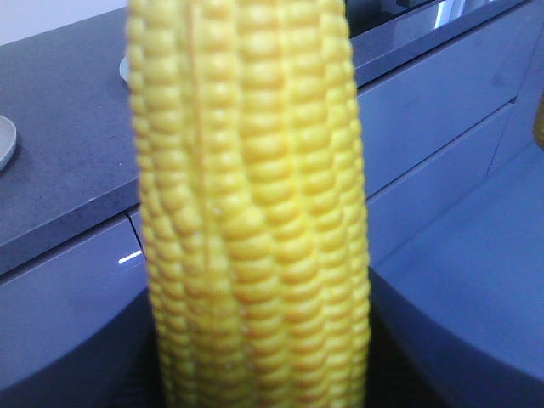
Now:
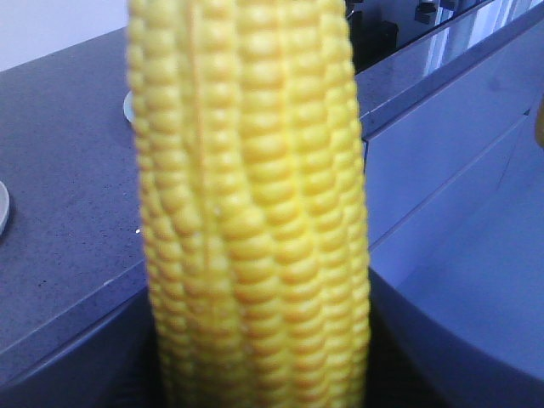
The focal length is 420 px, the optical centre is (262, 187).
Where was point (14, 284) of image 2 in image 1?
[16, 198]
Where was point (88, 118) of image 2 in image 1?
[90, 78]
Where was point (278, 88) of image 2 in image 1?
moved
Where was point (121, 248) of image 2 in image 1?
[106, 175]
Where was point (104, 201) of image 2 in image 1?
[96, 141]
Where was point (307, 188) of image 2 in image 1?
moved
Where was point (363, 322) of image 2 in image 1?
moved
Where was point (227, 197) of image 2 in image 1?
moved
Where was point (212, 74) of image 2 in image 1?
moved
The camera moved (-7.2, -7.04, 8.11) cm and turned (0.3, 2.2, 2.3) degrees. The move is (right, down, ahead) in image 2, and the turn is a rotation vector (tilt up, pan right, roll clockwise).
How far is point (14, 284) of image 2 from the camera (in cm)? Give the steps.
Same point in image 1: (16, 198)
Lens distortion: small
Corrected for the turn = (16, 198) rotated by (-0.3, -2.2, -2.3) degrees = (-6, 211)
Shift in y = 211 - 284 = -73 px
Pixels from centre = 211 - 187 = 24 px
Depth = (focal length × move down - pixels from centre × move ahead) / shift = (420 × (-7.04) - 24 × 8.11) / (-73) = (-2956.8 - 194.64) / (-73) = -3151.44 / (-73) = 43.2 cm
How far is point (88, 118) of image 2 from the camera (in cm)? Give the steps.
Same point in image 1: (90, 78)
Lens distortion: small
Corrected for the turn = (90, 78) rotated by (-0.3, -2.2, -2.3) degrees = (67, 86)
Shift in y = 86 - 118 = -32 px
Pixels from centre = 86 - 187 = -101 px
Depth = (focal length × move down - pixels from centre × move ahead) / shift = (420 × (-7.04) - (-101) × 8.11) / (-32) = (-2956.8 - (-819.11)) / (-32) = -2137.69 / (-32) = 66.8 cm
